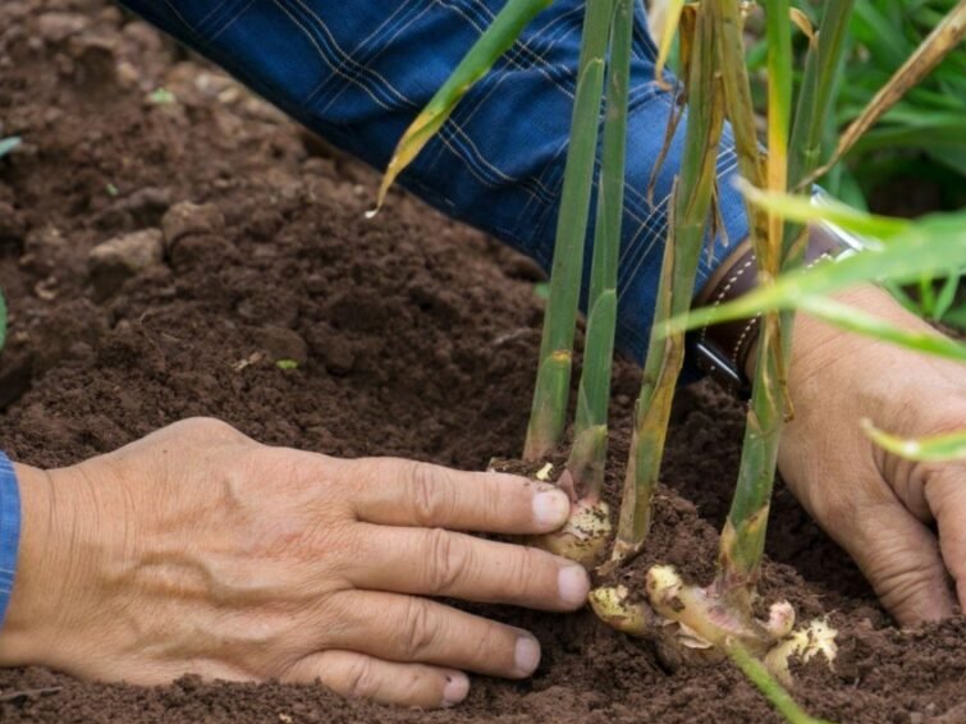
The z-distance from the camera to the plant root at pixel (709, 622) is 75.9 cm.
